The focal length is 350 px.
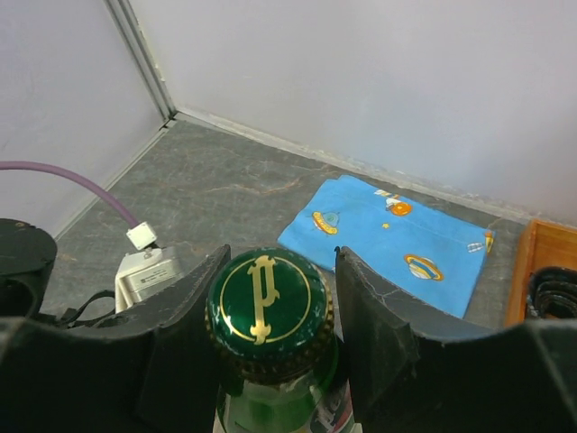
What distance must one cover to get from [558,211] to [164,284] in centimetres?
55.1

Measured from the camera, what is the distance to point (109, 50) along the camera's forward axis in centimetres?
68.2

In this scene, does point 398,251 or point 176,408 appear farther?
point 398,251

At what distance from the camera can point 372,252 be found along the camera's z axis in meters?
0.535

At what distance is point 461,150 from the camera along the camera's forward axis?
516mm

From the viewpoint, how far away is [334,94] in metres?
0.565

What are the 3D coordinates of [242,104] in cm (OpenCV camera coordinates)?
(-9.0, -22.5, 69.8)

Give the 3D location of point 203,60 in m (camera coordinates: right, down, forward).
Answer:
(-0.163, -0.300, 0.671)

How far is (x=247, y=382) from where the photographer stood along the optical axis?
0.320 feet

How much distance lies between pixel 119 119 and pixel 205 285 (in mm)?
773

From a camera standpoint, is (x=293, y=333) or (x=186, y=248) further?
(x=186, y=248)

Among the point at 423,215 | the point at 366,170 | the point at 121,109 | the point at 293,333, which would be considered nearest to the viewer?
the point at 293,333

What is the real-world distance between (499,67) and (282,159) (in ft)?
1.272

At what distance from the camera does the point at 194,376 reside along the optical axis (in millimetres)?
82

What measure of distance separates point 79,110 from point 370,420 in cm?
76.6

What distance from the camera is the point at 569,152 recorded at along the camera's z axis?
17.44 inches

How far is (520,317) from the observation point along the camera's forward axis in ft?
1.372

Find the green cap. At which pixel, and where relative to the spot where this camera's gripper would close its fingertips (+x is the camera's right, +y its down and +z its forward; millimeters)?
(268, 302), offset (-4, 6, -54)
